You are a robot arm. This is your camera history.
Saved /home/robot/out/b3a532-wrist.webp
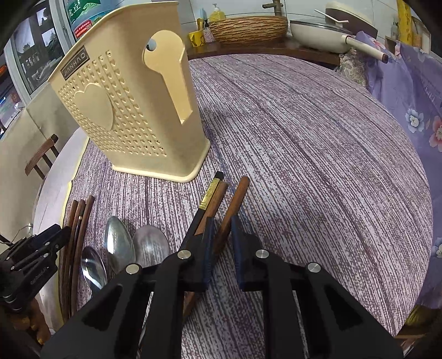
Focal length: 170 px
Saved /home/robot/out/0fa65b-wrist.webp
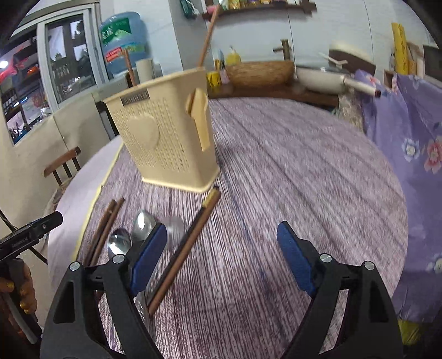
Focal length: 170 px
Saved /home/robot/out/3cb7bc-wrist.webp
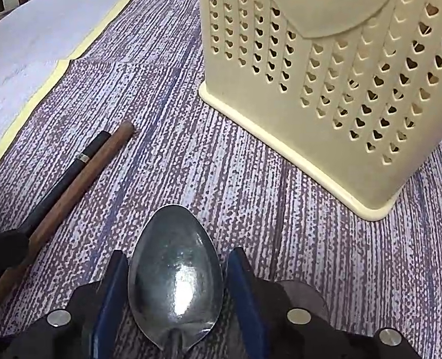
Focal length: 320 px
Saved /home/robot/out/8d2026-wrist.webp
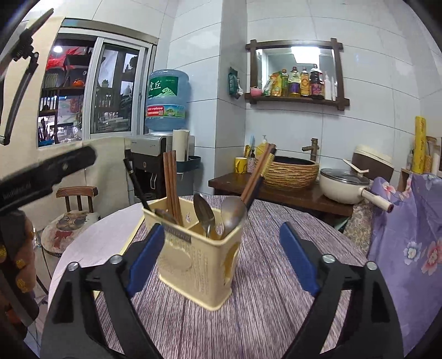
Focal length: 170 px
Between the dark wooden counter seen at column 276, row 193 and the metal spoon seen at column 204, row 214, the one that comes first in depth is the metal spoon.
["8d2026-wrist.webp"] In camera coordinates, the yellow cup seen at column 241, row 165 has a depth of 1167 millimetres.
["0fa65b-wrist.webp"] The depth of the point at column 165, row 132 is 183 millimetres.
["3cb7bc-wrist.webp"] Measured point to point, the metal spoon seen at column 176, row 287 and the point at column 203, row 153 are 77 millimetres apart.
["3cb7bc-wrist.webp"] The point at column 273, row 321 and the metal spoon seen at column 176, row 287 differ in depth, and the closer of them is the point at column 273, row 321.
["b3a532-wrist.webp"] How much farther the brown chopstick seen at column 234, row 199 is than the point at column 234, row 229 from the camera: 40 millimetres.
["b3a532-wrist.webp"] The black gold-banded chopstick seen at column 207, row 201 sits 139 millimetres from the camera.
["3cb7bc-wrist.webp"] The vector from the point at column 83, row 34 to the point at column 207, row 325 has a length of 253 millimetres.
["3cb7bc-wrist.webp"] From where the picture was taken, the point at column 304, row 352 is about 64 millimetres away.
